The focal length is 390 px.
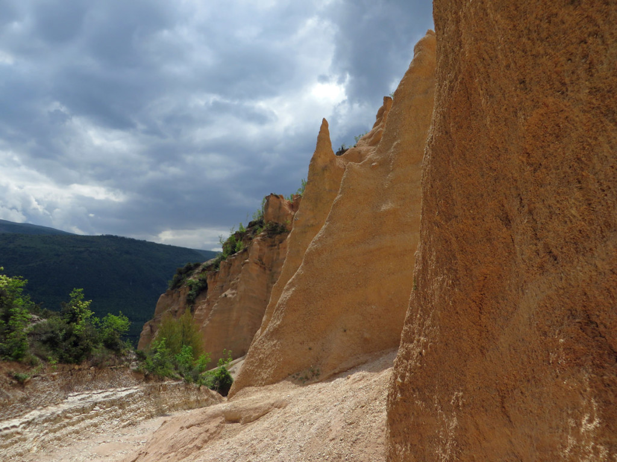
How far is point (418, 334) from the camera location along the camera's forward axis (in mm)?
3348

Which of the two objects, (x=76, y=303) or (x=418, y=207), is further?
(x=76, y=303)

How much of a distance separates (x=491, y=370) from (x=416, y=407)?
91cm

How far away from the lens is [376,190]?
369 inches

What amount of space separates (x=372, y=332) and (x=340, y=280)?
140 cm

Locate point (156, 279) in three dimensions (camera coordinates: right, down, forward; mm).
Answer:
(-29242, 9323, 74562)

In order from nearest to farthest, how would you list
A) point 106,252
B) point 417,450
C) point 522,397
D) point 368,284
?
point 522,397, point 417,450, point 368,284, point 106,252

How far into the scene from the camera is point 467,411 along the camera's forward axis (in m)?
2.62

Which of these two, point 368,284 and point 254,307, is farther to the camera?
point 254,307

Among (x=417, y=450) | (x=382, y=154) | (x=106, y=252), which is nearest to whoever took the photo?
(x=417, y=450)

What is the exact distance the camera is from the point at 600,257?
68.1 inches

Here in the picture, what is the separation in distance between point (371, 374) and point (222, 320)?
19.3m

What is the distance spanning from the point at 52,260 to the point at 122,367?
194 ft

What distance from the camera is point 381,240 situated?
27.9 ft

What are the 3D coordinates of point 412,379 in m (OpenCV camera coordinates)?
(0.87, 1.25, 3.26)

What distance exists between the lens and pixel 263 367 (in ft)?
27.3

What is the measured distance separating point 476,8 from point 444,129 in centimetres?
87

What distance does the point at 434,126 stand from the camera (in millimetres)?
3389

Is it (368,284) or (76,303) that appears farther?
(76,303)

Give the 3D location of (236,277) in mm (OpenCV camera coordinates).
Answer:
(-4776, 3058, 25734)

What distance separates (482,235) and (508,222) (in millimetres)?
241

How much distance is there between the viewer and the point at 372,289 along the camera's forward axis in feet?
26.6

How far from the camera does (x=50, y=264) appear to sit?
2298 inches
